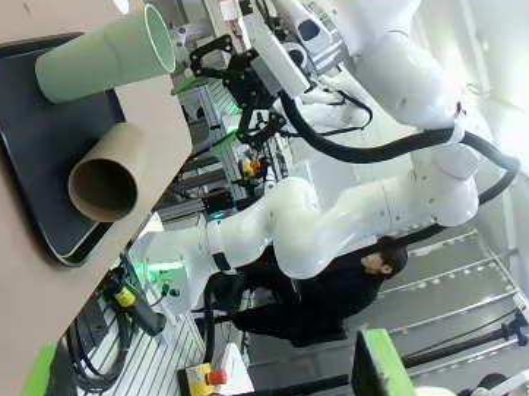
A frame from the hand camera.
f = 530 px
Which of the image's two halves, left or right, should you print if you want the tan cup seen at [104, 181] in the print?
left

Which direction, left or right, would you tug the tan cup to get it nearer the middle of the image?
right

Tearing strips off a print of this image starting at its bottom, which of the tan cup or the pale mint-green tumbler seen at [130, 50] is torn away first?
the tan cup

